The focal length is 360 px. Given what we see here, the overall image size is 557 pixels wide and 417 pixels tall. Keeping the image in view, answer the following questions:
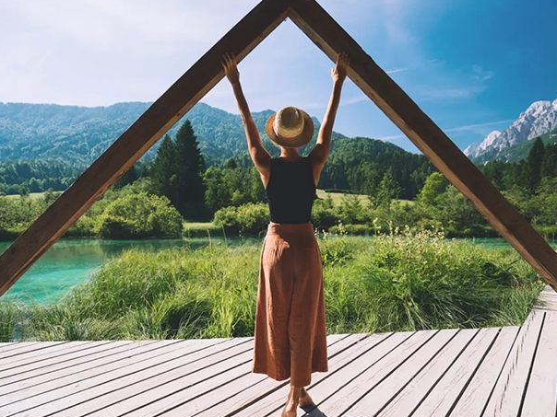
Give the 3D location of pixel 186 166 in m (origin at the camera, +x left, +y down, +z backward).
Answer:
(6.07, -2.80, -23.99)

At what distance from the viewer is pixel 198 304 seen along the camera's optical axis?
3.98 m

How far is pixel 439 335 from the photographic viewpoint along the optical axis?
3.02 metres

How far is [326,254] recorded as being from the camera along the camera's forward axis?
6.32 metres

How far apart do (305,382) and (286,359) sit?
0.14 meters

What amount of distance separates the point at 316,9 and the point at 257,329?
1.59 metres

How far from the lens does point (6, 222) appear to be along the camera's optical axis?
1750 centimetres

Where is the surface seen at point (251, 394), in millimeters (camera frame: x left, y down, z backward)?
(155, 1054, -2036)

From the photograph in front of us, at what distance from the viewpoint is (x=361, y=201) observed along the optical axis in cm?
2244

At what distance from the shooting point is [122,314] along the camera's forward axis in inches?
171

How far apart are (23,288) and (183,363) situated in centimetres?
969

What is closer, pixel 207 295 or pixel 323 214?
pixel 207 295

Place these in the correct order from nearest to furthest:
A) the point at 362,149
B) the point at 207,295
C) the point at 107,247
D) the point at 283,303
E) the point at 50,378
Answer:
the point at 283,303 < the point at 50,378 < the point at 207,295 < the point at 107,247 < the point at 362,149

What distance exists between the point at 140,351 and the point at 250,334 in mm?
1097

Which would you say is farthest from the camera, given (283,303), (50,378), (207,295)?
(207,295)

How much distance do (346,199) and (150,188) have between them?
12.4m

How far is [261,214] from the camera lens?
54.1 ft

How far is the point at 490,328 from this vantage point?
10.5 feet

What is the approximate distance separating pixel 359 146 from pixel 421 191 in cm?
1329

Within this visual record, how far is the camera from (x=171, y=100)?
5.65 ft

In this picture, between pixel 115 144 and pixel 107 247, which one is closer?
pixel 115 144

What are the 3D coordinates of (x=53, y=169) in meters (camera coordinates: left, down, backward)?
(31.28, -5.37, -49.79)

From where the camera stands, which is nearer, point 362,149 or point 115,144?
point 115,144
